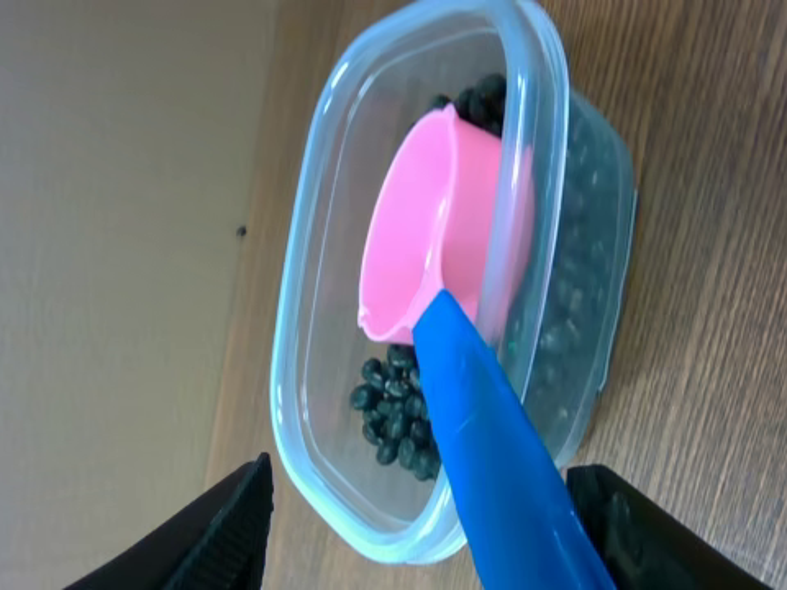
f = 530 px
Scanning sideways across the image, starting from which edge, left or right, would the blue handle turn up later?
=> left
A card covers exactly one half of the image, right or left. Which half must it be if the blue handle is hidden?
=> right
